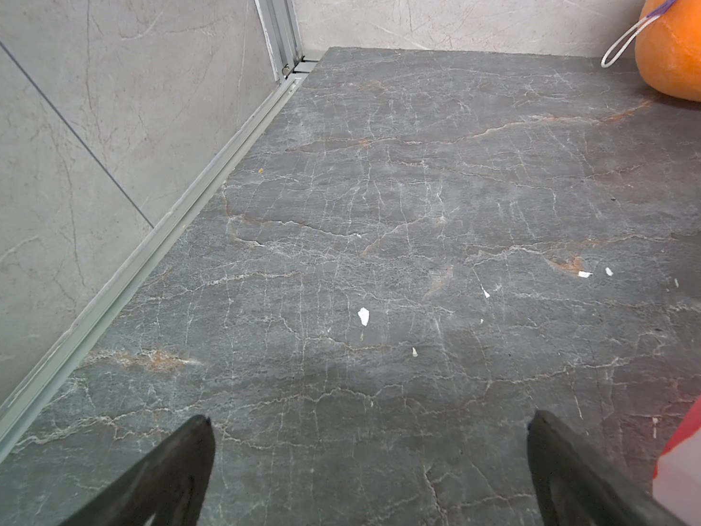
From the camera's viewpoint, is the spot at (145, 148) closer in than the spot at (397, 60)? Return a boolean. true
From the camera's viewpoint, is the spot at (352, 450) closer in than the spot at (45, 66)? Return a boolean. true
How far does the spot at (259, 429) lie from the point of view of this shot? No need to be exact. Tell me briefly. Somewhere near 156 millimetres.
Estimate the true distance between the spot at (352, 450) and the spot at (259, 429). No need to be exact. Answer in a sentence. I get 46 millimetres.
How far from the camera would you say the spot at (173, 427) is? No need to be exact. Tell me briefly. About 163 millimetres from the camera.
